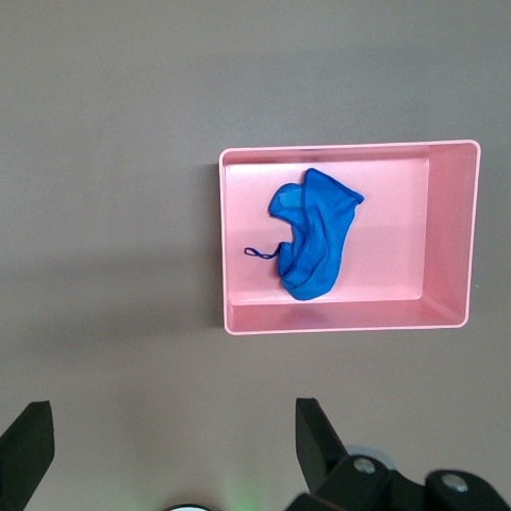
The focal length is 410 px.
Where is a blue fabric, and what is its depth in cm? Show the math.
Position in the image: (318, 207)
Edge pixels: (282, 280), (336, 180)
Apparent span = √((336 - 282)² + (280 - 180)²) = 114 px
Real span ≈ 16.5 cm
Depth = focal length × real span / apparent span = 410 × 16.5 / 114 = 59.3 cm
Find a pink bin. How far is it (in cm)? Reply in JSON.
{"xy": [406, 266], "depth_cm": 62.9}
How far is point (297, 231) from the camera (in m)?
0.613
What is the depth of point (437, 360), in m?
0.654
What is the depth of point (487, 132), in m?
0.593
